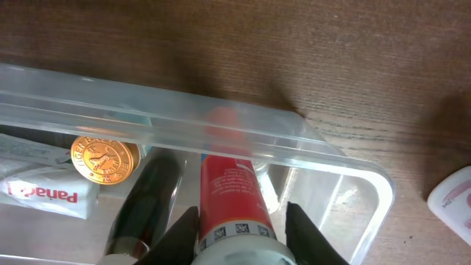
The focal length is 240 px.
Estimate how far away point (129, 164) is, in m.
0.152
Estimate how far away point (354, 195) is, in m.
0.131
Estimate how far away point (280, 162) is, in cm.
10.3
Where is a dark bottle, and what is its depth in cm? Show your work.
Location: (147, 202)
Edges: (127, 196), (169, 219)
Size in the image = √((169 − 127)² + (219 − 196)²) = 48 px
Physical size ≈ 3.2 cm
Distance from the camera = focal length × physical size / size in the image = 240 × 3.2 / 48 = 16.0 cm
